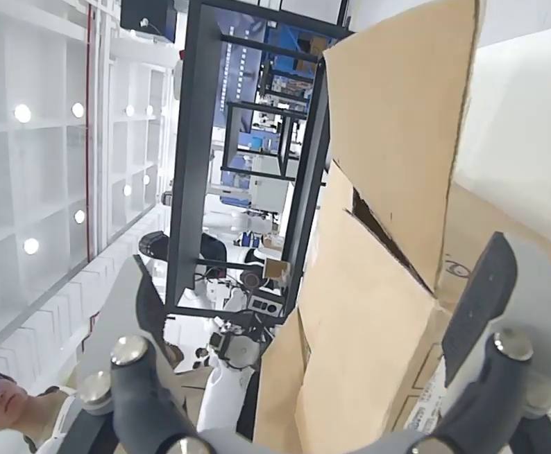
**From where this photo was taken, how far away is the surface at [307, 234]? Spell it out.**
eighty-seven centimetres

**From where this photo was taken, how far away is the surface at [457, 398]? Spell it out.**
six centimetres

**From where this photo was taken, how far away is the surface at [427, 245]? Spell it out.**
fifteen centimetres

